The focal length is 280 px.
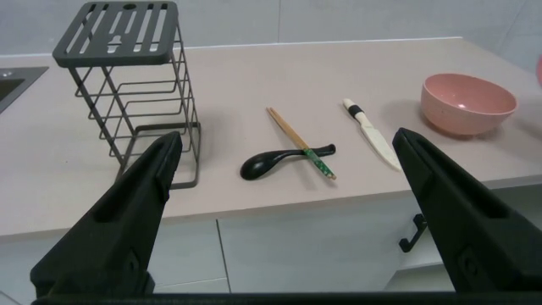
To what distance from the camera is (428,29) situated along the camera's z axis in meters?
0.881

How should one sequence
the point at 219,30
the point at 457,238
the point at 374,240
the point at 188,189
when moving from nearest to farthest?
the point at 457,238 < the point at 188,189 < the point at 374,240 < the point at 219,30

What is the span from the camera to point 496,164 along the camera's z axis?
0.459 m

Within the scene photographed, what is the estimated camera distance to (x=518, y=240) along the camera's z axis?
73mm

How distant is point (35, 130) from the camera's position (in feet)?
1.682

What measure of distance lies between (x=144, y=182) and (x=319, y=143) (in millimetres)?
416

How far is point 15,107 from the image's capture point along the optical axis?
570 millimetres

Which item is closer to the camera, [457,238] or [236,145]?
[457,238]

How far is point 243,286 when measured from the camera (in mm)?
582

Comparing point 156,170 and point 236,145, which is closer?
point 156,170

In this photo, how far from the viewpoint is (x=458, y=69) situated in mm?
741

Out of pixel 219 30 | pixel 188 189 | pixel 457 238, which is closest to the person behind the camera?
pixel 457 238

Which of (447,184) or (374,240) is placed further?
(374,240)

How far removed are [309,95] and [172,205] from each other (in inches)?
14.94

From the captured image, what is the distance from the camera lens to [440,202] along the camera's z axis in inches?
3.77

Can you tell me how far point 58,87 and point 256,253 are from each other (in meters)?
0.579

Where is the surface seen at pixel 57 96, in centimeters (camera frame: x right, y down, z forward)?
(-46.2, -13.0, 59.9)

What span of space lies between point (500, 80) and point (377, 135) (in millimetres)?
461

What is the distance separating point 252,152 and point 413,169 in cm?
36.8

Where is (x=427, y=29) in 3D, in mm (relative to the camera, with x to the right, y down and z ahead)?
(503, -405, 880)

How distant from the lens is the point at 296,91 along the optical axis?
0.628m

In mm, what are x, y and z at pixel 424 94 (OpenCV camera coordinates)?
(282, -112, 503)

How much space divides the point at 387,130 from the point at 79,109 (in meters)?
0.613
